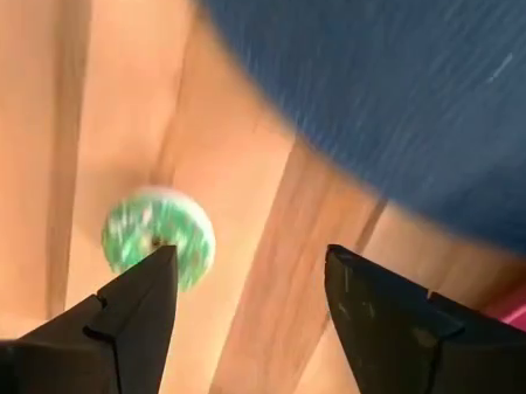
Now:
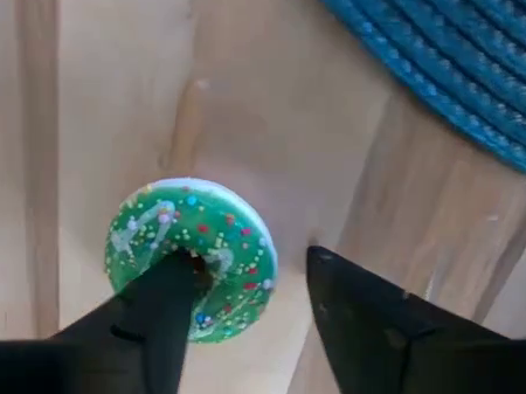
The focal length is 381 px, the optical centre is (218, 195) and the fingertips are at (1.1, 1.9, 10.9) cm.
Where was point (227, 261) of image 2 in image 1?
[183, 244]
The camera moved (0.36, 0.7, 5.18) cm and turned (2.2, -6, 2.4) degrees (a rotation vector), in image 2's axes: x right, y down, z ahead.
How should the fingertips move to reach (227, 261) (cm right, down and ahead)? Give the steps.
Match in image 1: (183, 244)
Lens distortion: small
Corrected for the turn = (183, 244) rotated by (-2.2, 6, -2.4) degrees = (225, 259)
Parallax in x = 225 - 227 = -2 px, too small to triangulate
Depth by eye ≈ 9.3 cm
Right of the camera = (x - centre x) * depth / focal length = (227 - 218) * 9.3 / 381 = 0.2 cm
Down from the camera = (y - centre y) * depth / focal length = (261 - 195) * 9.3 / 381 = 1.6 cm
Offset = (right, down, depth) - fingertips = (0.2, 1.6, 9.3) - (1.1, 1.9, 10.9) = (-0.9, -0.3, -1.6) cm
Between the fingers? yes
